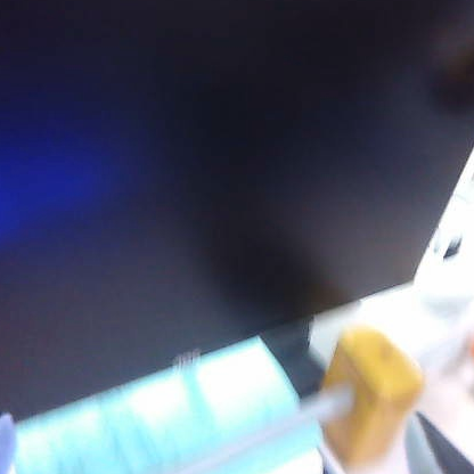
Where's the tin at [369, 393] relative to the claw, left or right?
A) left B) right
B)
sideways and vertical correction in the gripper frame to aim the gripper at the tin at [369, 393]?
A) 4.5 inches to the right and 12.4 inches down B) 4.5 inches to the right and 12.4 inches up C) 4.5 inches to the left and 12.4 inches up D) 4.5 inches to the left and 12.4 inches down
A)
